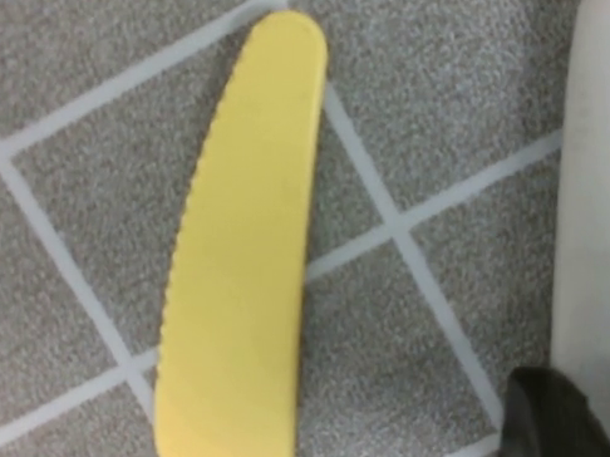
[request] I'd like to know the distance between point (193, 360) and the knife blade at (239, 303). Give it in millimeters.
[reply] 12 mm
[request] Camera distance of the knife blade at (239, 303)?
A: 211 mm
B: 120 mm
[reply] B
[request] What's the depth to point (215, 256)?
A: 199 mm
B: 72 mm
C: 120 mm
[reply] C
